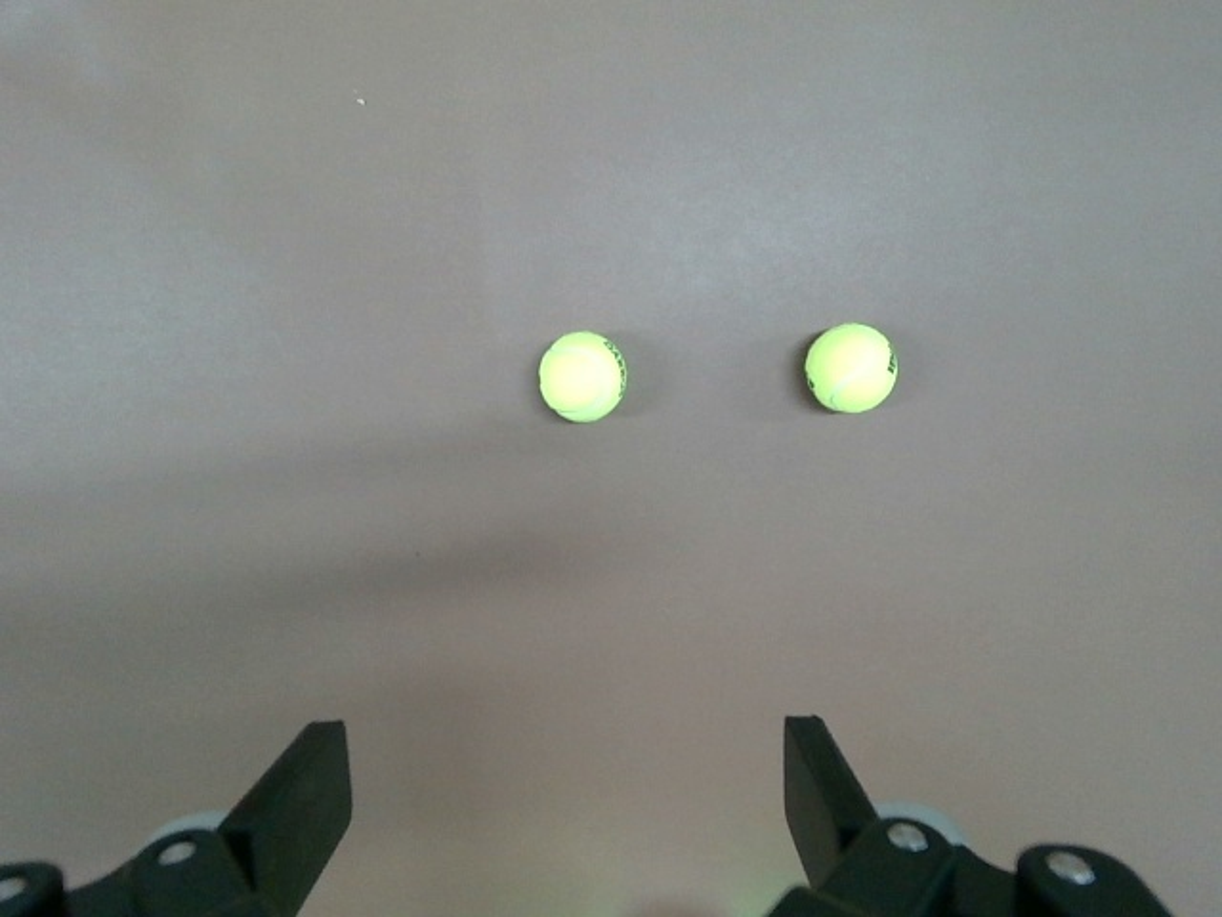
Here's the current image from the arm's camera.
<question>The yellow-green tennis ball located at (850, 362): how wide? A rough figure will do.</question>
<answer>Roughly 65 mm.</answer>
<question>From where this photo was taken, how far away is the yellow-green tennis ball located at (850, 362)? A rough figure will do.</question>
<answer>543 mm or so.</answer>
